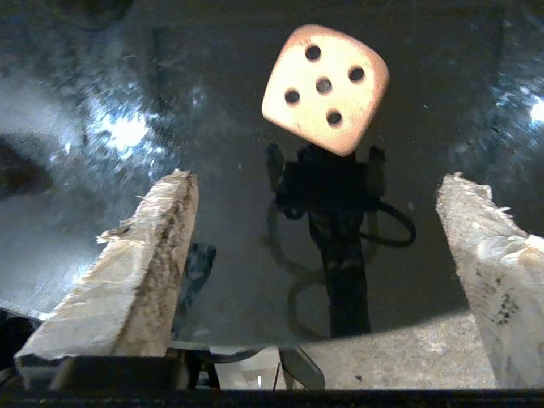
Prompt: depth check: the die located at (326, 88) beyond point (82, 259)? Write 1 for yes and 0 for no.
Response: 0

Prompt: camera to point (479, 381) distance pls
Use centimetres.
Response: 69.1 centimetres

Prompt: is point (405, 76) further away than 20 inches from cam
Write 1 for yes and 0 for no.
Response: 0

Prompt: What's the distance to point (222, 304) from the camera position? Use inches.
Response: 10.0 inches

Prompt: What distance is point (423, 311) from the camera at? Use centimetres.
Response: 23.2 centimetres

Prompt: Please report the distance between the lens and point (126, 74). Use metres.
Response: 0.238 metres

